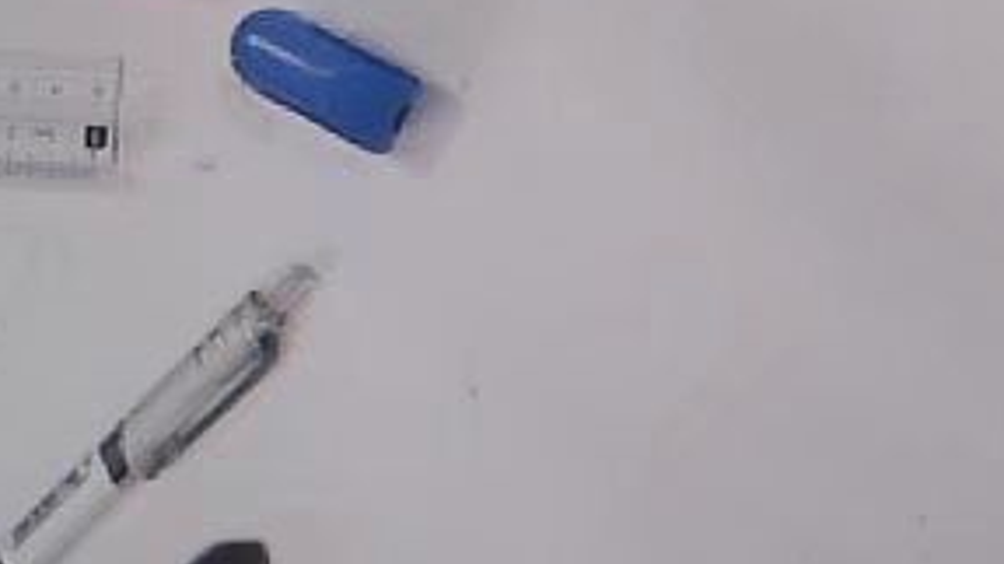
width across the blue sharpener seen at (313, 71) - 1.8 centimeters
